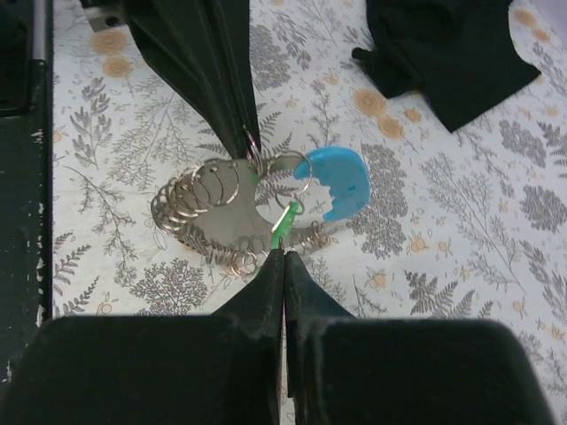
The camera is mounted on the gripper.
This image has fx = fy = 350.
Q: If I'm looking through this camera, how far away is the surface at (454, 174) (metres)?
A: About 0.381 m.
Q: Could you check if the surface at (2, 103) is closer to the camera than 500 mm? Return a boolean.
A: true
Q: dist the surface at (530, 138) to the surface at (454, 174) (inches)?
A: That's roughly 5.3 in.
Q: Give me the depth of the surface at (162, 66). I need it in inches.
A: Looks like 6.8 in.
